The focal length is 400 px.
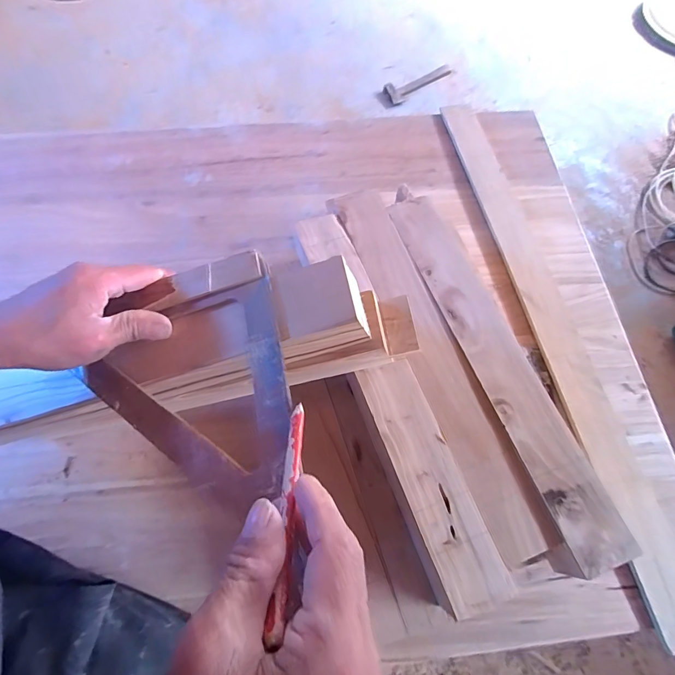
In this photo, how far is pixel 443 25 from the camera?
1.638 meters

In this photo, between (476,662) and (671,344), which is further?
(671,344)

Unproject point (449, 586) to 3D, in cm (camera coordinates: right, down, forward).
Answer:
(9.6, 21.3, 34.4)

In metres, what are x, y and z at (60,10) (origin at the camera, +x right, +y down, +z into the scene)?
(-1.159, -1.367, 1.682)

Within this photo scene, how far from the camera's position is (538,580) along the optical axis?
445 millimetres

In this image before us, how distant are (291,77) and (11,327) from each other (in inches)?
62.42

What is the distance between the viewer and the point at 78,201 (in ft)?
2.095

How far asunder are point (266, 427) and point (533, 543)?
0.260 meters

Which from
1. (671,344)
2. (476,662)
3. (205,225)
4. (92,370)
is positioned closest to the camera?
(92,370)

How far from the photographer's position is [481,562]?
0.348 meters

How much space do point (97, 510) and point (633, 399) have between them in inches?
26.85

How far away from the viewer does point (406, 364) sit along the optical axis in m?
0.417

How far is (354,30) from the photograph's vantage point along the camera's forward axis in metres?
1.593

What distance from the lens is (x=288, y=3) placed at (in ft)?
5.441

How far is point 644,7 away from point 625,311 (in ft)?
5.073

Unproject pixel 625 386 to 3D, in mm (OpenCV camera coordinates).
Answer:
(387, 66, 541)

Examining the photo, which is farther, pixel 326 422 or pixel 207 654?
pixel 326 422

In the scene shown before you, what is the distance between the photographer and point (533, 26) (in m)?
1.650

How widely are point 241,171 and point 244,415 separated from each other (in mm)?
415

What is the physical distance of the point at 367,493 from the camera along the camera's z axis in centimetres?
42.4

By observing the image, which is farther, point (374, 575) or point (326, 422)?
point (326, 422)

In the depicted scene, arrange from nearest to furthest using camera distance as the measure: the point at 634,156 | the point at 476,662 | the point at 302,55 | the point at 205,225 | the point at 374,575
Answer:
the point at 374,575, the point at 205,225, the point at 476,662, the point at 634,156, the point at 302,55

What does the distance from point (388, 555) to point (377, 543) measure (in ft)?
0.051
